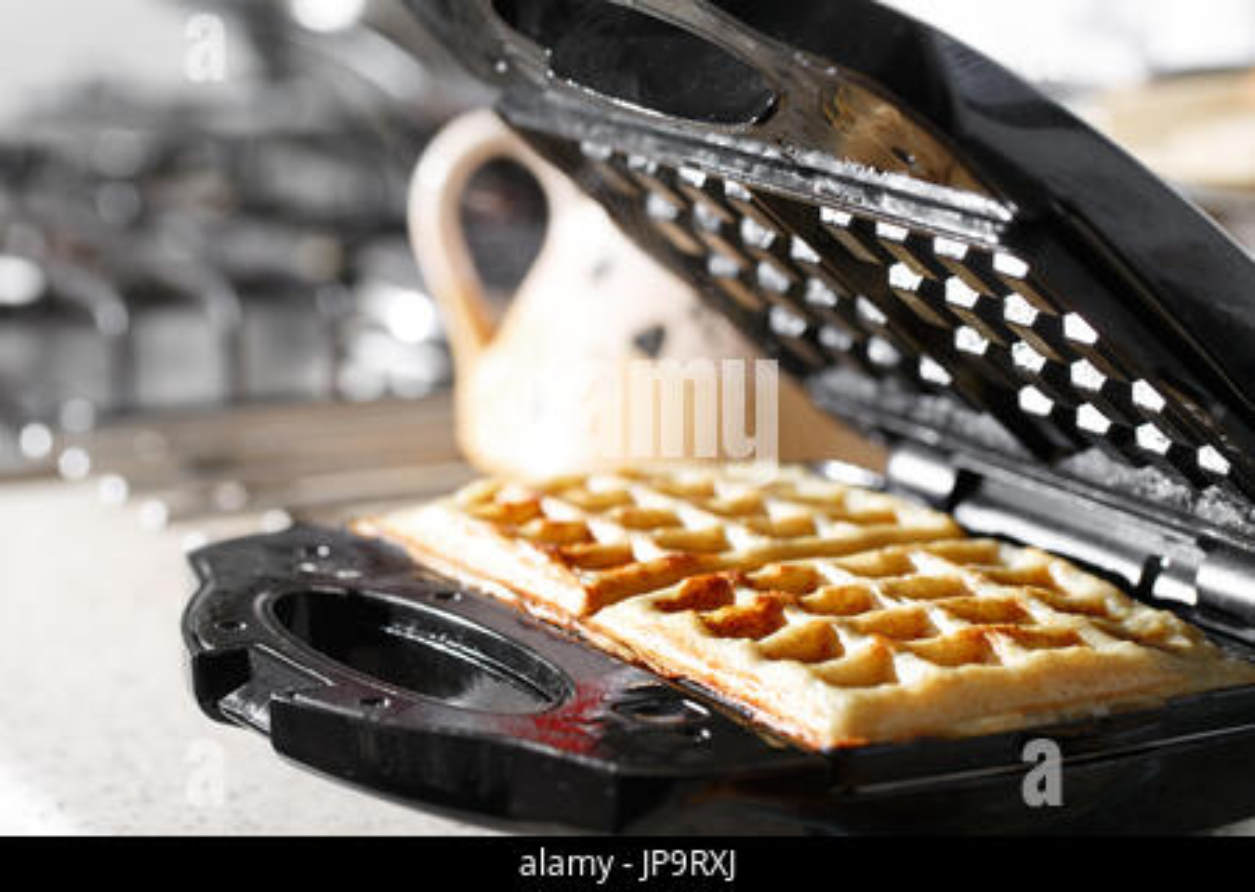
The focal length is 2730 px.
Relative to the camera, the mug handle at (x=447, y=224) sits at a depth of 76.9 centimeters.
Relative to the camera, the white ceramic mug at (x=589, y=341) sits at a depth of 73.8 centimeters.
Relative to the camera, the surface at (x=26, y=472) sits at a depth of 85.8 centimeters.
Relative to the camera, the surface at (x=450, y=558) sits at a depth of 61.9 centimeters.
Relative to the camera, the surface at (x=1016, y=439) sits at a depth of 63.1 centimeters.
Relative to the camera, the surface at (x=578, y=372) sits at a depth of 73.6 centimeters.
